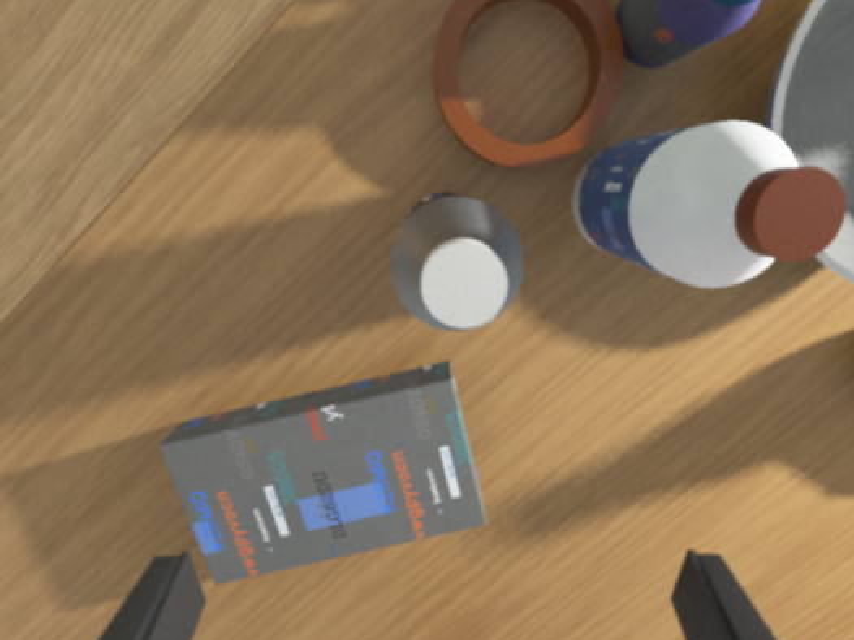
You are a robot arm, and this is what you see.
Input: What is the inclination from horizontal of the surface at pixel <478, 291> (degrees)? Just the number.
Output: 0
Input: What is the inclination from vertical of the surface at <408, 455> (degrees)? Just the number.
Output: 90
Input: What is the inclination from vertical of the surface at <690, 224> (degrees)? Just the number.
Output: 30
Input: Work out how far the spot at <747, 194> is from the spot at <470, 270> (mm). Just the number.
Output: 96
